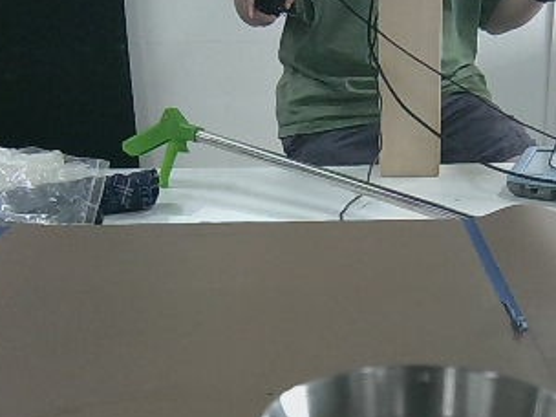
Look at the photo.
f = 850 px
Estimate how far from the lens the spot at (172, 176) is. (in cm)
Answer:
139.5 centimetres
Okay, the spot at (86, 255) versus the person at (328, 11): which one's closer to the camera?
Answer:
The spot at (86, 255)
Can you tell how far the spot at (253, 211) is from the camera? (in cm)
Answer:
117.0 centimetres
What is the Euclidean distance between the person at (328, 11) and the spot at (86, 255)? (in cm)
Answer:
103.8 centimetres
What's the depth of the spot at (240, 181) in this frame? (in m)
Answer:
1.339 metres
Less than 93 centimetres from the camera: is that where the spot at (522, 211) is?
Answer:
Yes
